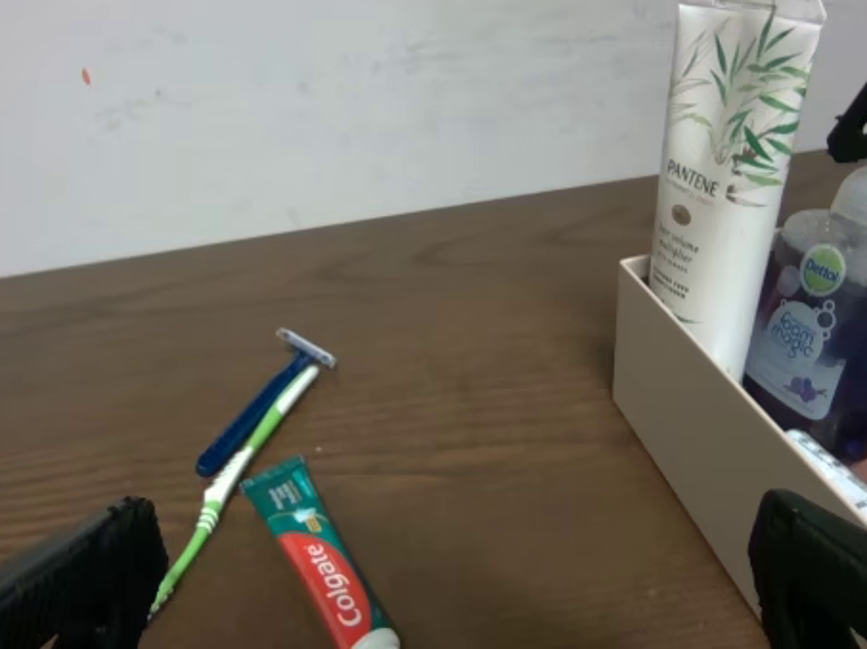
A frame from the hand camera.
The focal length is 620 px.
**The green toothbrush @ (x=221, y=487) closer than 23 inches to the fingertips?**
Yep

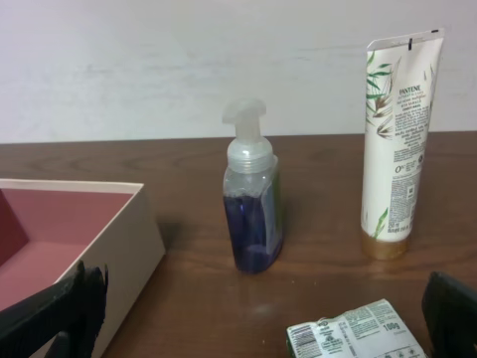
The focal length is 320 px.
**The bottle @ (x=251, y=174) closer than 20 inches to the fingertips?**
Yep

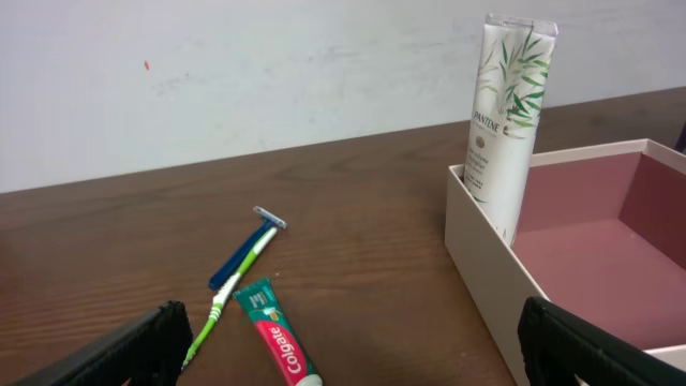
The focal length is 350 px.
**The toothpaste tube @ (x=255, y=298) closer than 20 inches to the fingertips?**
Yep

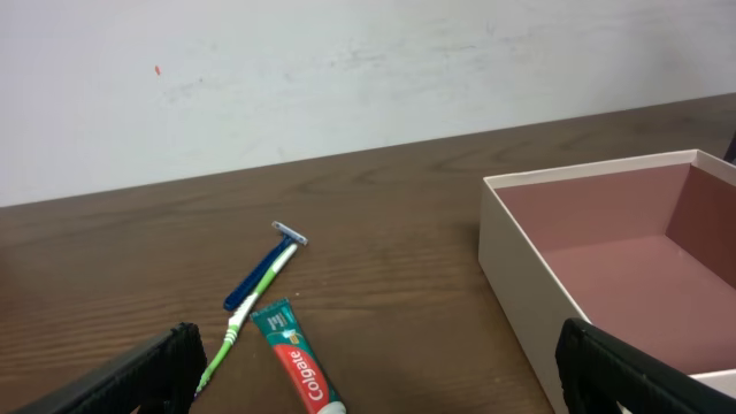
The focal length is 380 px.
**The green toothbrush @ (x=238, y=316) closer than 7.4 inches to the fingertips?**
Nope

